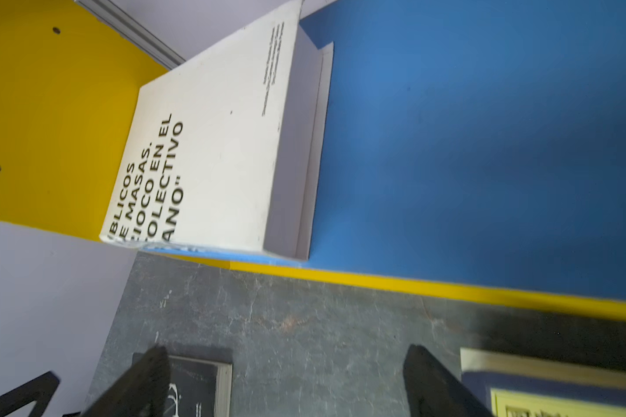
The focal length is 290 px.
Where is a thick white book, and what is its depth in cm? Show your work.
Location: (218, 178)
Opposite edges: (203, 250), (230, 35)
Size in the image = sqrt((230 - 203)^2 + (250 - 35)^2) = 217 px
Physical size ≈ 15.6 cm
Depth = focal length * physical size / size in the image = 290 * 15.6 / 217 = 20.8 cm
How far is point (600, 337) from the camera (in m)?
0.19
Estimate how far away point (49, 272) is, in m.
0.54
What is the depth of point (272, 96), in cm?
17.9
